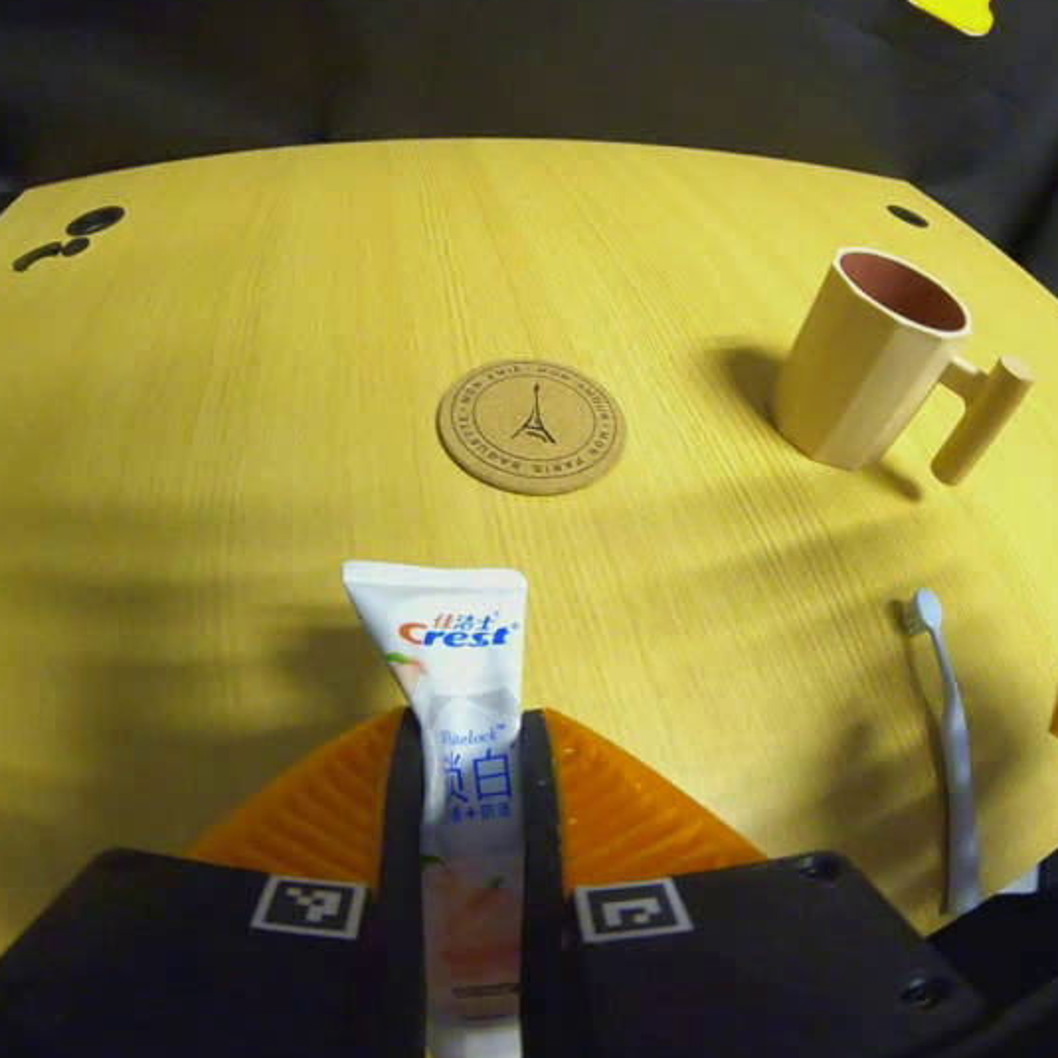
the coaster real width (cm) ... 9.1
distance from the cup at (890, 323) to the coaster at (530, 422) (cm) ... 18.0
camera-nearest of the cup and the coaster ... cup
